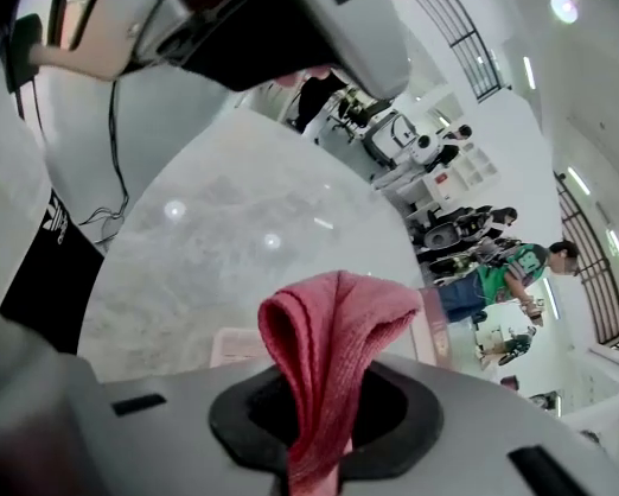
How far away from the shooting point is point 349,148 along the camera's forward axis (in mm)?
2859

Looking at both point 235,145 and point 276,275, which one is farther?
point 235,145

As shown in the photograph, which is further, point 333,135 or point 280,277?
point 333,135

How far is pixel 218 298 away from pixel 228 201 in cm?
13.2

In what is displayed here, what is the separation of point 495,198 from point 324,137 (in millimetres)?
3064

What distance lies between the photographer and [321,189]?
38.0cm

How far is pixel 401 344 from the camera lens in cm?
30.9

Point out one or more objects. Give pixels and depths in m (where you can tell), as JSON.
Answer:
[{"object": "calculator", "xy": [235, 347], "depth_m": 0.153}, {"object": "cloth", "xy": [326, 344]}]

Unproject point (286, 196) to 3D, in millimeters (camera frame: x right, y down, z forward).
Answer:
(-41, -89, 306)

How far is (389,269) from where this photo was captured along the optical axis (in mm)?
403

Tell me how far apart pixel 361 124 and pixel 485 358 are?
596.6cm

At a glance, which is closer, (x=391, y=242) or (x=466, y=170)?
(x=391, y=242)

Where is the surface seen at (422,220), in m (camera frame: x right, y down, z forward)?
(2.267, -0.596, 3.158)

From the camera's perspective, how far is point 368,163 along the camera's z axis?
3096 millimetres

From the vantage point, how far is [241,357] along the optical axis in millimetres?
149

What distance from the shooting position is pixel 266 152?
329mm

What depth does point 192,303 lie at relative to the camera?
16.1 centimetres

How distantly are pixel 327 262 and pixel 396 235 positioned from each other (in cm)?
34.1
